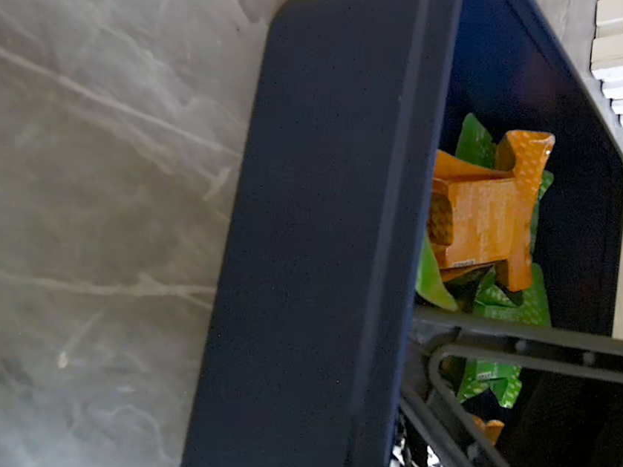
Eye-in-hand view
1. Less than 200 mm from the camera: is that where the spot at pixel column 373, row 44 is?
yes
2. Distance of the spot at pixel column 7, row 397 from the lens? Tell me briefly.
The spot at pixel column 7, row 397 sits about 103 mm away.
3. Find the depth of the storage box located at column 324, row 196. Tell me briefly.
Approximately 115 mm.
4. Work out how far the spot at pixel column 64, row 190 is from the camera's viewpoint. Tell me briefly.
It's 109 mm away.
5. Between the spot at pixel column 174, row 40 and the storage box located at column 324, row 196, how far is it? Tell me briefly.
It's about 52 mm.
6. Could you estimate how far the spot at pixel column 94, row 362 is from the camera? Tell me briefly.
115 mm from the camera.
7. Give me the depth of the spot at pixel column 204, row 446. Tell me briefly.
I'd estimate 126 mm.
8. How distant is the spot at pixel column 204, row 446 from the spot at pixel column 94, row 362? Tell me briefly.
Roughly 33 mm.
